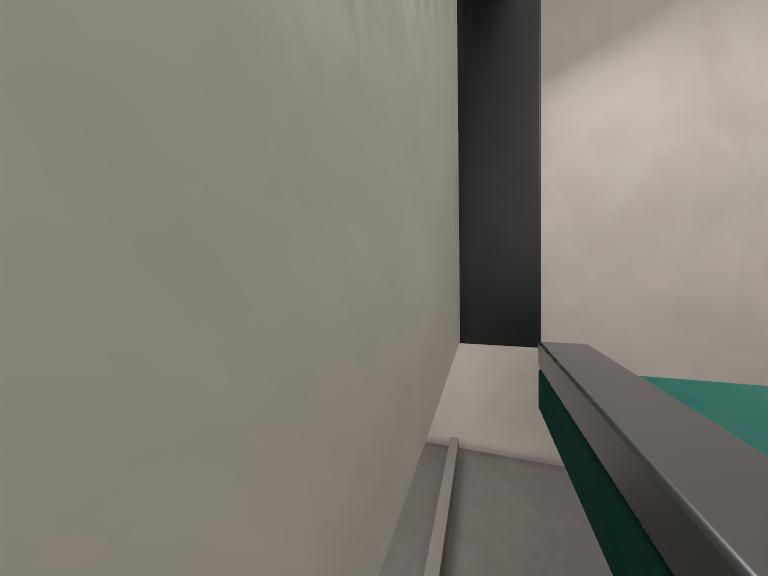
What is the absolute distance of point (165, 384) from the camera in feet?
0.148

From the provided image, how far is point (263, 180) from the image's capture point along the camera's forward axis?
66 millimetres

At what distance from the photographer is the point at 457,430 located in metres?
1.392

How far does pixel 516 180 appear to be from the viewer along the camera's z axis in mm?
601

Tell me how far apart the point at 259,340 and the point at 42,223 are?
0.039 m

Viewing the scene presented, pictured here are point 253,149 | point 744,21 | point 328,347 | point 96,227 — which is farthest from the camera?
point 744,21

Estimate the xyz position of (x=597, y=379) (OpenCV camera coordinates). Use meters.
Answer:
(0.154, 0.066, 0.199)

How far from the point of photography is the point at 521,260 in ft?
1.980

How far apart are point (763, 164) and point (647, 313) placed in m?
0.638

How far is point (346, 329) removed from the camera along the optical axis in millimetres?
106

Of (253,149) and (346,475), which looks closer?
(253,149)

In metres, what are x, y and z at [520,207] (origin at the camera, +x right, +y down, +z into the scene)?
(0.297, -0.175, 0.600)

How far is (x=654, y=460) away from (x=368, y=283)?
0.137 meters

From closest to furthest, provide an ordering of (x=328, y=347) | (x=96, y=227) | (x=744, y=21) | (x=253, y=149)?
(x=96, y=227) → (x=253, y=149) → (x=328, y=347) → (x=744, y=21)

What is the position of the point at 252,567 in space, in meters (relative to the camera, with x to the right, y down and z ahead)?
(-0.029, 0.063, 0.062)

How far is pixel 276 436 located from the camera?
6.9cm

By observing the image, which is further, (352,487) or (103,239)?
(352,487)

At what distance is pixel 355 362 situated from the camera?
0.370 ft

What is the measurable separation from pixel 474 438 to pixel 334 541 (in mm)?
1503

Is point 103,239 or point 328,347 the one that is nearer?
point 103,239

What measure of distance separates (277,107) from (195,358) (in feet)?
0.206

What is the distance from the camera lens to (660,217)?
109.8 cm

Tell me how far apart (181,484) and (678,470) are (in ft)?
0.531
